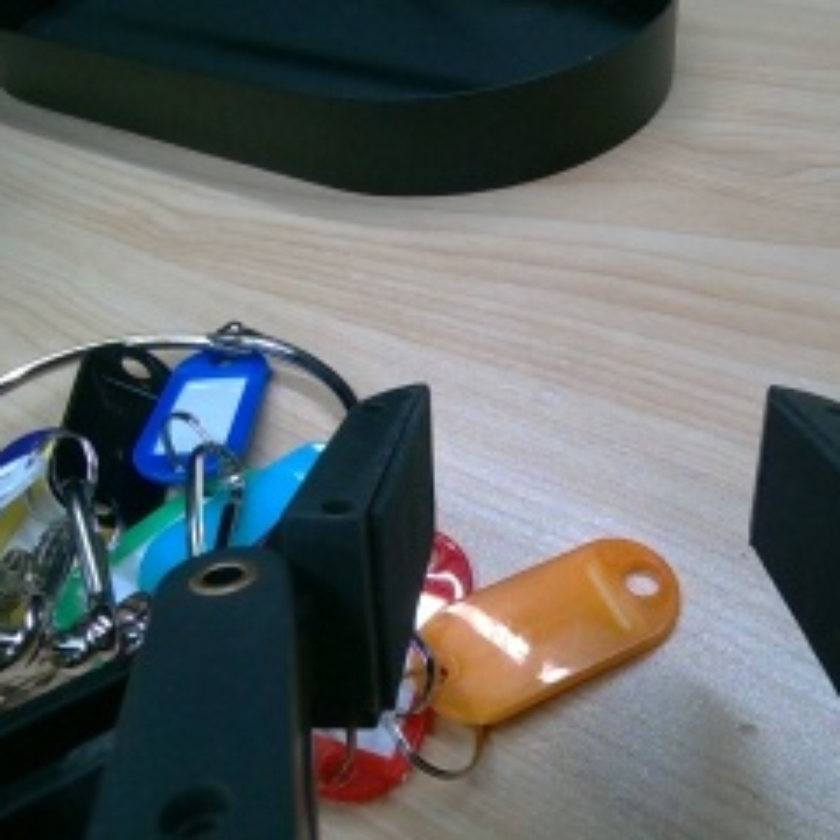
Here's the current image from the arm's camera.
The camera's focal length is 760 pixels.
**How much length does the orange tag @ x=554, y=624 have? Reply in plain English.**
About 4.4 centimeters.

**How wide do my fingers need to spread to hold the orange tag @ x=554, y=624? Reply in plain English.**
I'd say 2.1 centimeters.

